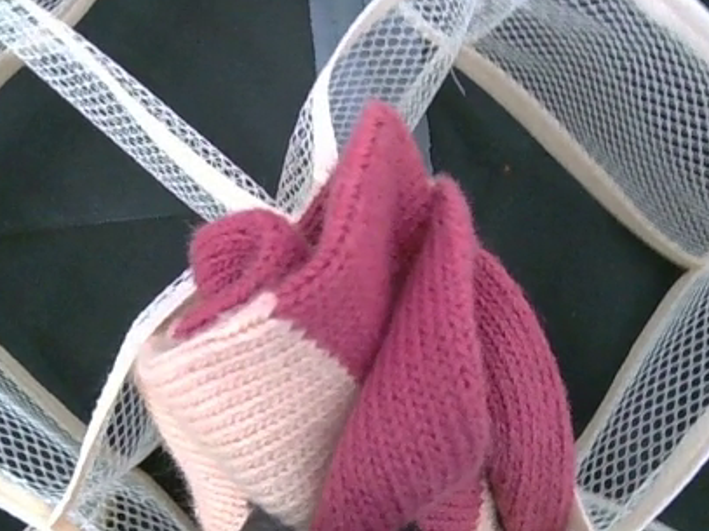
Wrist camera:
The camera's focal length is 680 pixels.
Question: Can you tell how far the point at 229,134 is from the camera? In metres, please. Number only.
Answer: 0.194

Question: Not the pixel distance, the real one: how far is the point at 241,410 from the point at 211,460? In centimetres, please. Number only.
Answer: 0.9

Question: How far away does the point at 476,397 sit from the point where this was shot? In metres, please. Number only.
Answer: 0.079

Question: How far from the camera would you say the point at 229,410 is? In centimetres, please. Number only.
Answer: 8.0

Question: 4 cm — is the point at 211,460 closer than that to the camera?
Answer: No

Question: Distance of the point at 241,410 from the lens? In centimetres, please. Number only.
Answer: 8.0

